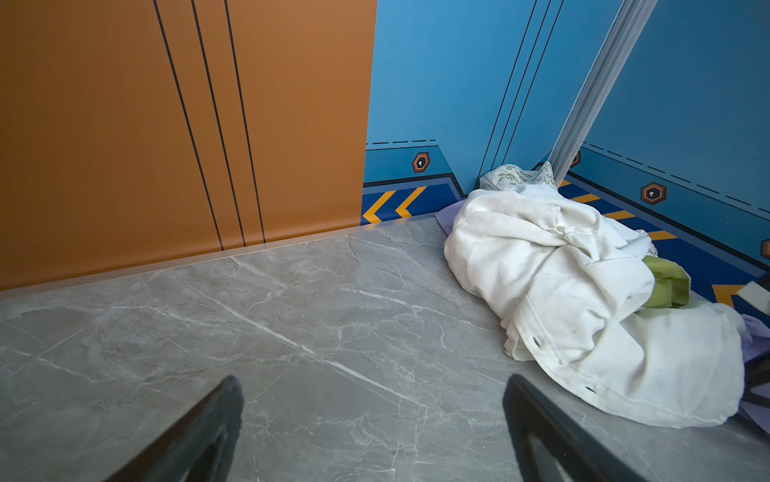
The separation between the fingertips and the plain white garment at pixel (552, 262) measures 0.394 m.
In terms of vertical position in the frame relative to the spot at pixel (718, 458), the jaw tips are further up.
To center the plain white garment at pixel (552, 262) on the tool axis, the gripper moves 0.260 m right and 0.119 m down.
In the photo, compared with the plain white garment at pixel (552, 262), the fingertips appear lower.
